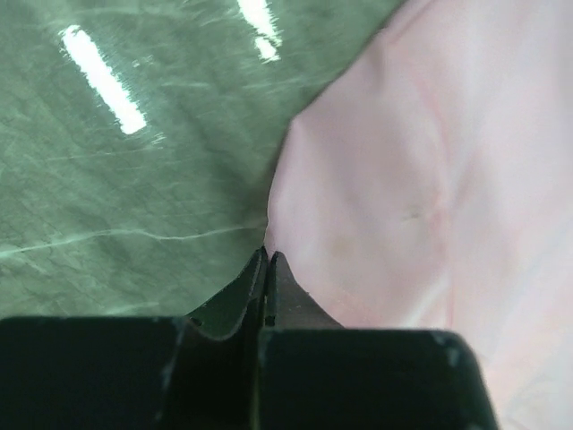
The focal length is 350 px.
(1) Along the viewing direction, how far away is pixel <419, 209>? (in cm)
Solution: 18.6
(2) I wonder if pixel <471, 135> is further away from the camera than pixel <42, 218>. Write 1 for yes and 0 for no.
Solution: 1
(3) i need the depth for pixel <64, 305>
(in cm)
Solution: 17.2
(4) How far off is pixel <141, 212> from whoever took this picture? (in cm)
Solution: 16.1
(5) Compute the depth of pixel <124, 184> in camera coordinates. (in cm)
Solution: 15.4
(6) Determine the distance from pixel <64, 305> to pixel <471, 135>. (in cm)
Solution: 22.0
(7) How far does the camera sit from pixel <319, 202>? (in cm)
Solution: 17.4
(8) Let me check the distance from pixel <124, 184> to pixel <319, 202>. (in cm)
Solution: 9.0
